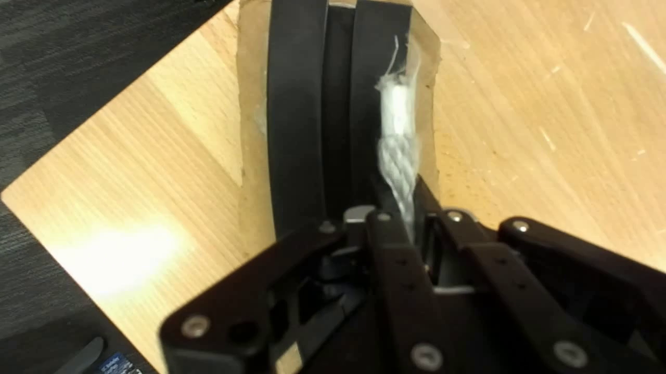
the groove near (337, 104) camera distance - 171 millimetres
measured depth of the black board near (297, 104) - 167 millimetres
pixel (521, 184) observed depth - 258 millimetres
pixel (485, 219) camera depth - 259 millimetres
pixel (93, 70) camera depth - 946 millimetres
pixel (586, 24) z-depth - 237 millimetres
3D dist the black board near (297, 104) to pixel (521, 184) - 173 millimetres
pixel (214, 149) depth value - 252 millimetres
